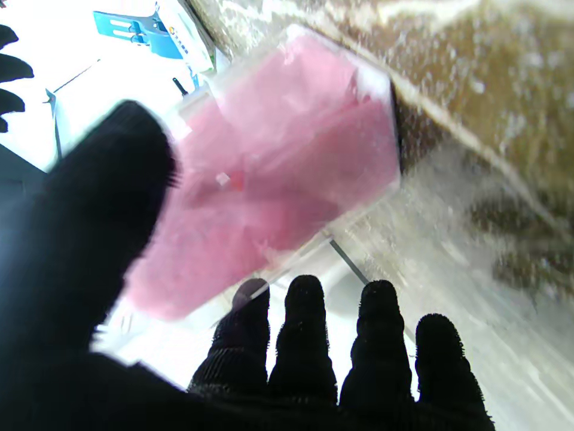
Question: Need depth of the spot at pixel <63, 73> from the camera.
Options: 403 mm | 2693 mm | 1430 mm | 759 mm
Answer: 2693 mm

Question: What depth does the camera see the spot at pixel <365, 70> at?
Options: 145 mm | 101 mm
Answer: 101 mm

Question: Verify: the spot at pixel <35, 97> has smaller depth from the camera than the spot at pixel <530, 358>.
Options: No | Yes
Answer: No

Question: Q: distance between the spot at pixel <255, 163> and the spot at pixel <35, 97>?
Options: 3522 mm | 2210 mm
Answer: 3522 mm

Question: What's the as-the-crow-flies distance from the spot at pixel <530, 358> to the spot at pixel <511, 282>?
Options: 57 mm | 102 mm
Answer: 57 mm

Question: is the camera less than 53 mm away from the spot at pixel <255, 163>
Options: No | Yes
Answer: No

